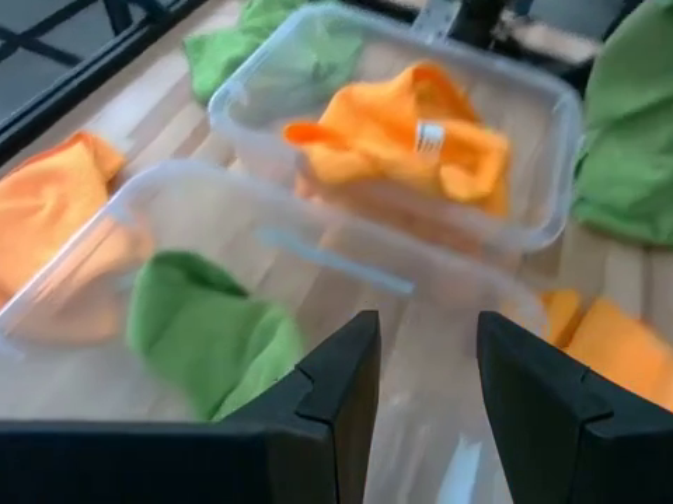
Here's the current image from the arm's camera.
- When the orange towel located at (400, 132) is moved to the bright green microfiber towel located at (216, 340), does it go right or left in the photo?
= left
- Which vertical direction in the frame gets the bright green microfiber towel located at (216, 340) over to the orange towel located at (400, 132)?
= up
